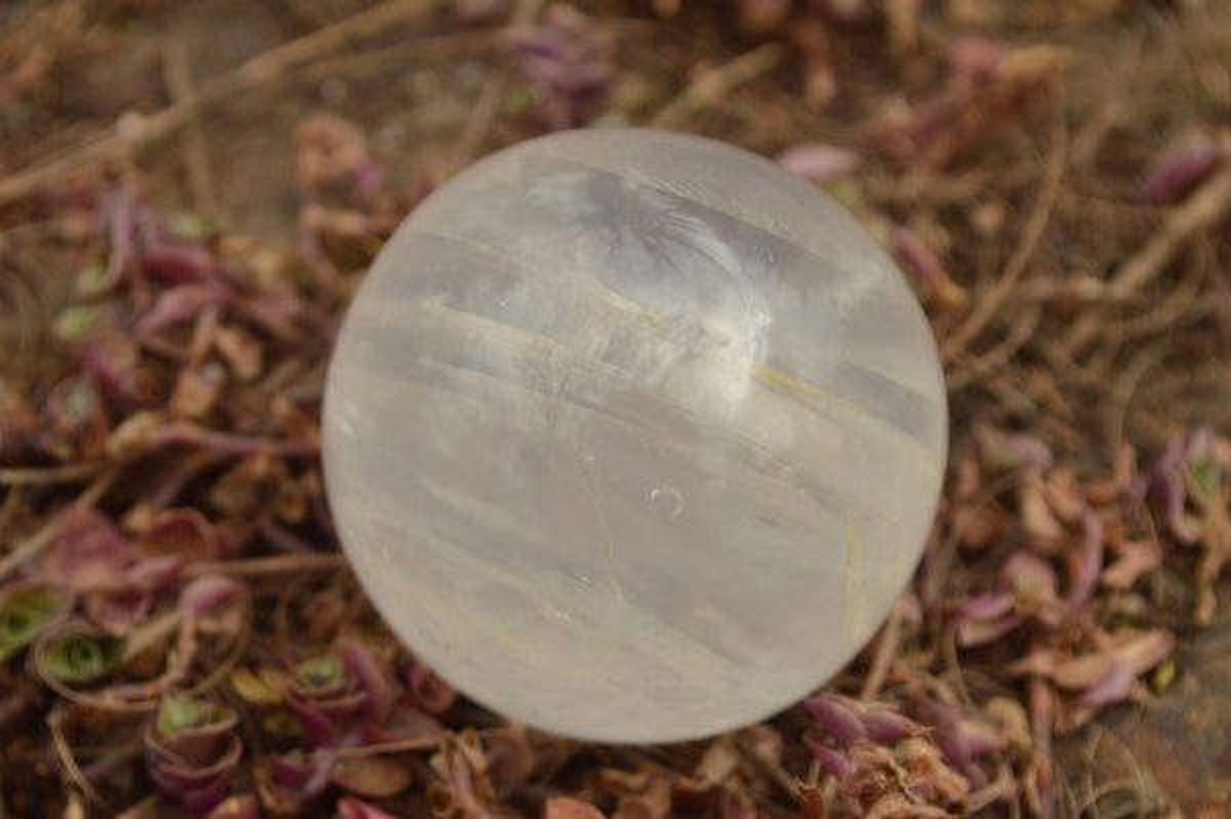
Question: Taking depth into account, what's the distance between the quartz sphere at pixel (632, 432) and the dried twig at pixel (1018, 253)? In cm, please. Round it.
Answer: 8

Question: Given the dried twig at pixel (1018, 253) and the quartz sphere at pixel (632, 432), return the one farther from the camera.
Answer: dried twig

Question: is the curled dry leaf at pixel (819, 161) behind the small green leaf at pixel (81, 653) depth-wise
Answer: yes

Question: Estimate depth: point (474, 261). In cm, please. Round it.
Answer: 17

